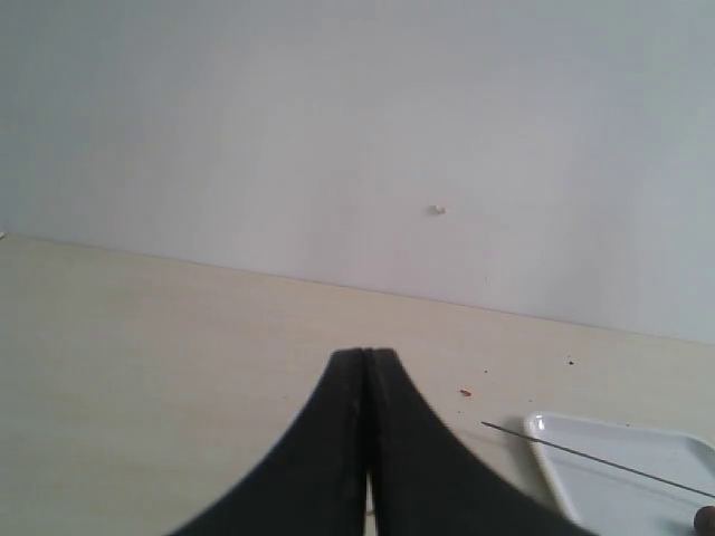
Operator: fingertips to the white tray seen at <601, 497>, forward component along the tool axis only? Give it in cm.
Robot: 23.8 cm from the fingertips.
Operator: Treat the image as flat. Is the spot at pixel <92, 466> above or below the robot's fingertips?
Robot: The spot at pixel <92, 466> appears below the robot's fingertips in the image.
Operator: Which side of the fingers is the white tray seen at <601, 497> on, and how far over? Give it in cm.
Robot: That's 19.2 cm right.
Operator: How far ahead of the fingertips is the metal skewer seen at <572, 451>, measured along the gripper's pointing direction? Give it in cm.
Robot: About 28.8 cm.
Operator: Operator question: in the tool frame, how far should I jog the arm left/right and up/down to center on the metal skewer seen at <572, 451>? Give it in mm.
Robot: Move 187 mm right and 268 mm down.
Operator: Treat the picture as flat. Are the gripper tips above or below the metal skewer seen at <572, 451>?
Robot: The gripper tips appear above the metal skewer seen at <572, 451> in the picture.
